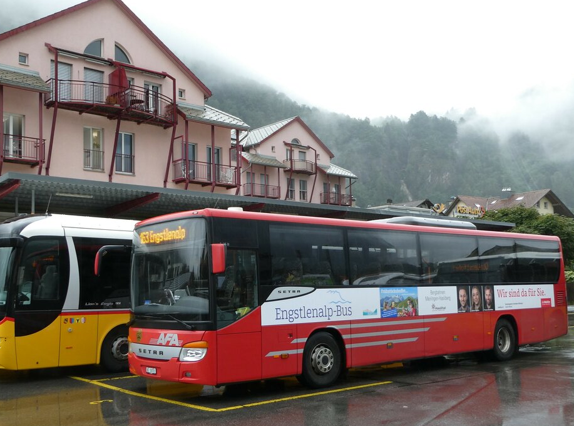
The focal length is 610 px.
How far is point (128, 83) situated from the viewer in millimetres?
30361

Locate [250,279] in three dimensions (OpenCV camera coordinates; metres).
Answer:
(-0.58, 1.05, 9.51)

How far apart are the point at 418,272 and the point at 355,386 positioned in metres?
2.92

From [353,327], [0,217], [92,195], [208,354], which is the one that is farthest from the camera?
[0,217]

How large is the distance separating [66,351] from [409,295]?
6810mm

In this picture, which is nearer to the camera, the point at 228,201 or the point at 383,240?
the point at 383,240

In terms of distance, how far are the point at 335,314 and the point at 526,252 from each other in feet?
22.6

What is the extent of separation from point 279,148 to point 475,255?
127 ft

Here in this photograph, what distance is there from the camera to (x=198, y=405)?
9124 millimetres

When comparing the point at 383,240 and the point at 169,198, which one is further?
the point at 169,198

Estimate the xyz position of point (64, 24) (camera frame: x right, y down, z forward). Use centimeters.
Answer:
(-1085, -918, 2950)

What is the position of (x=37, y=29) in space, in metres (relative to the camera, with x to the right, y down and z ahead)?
(-11.78, -8.67, 28.54)

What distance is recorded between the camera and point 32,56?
92.9ft

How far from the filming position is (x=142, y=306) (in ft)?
32.0

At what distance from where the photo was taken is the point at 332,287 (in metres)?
10.7

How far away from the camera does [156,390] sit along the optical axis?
10.5 m

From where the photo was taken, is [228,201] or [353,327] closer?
[353,327]

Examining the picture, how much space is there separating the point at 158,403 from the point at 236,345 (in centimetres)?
155

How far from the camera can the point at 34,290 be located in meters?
11.3

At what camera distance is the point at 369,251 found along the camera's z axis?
11473 mm

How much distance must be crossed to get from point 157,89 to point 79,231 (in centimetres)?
2187

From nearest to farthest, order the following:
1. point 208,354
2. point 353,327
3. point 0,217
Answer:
1. point 208,354
2. point 353,327
3. point 0,217

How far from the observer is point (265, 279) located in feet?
31.9
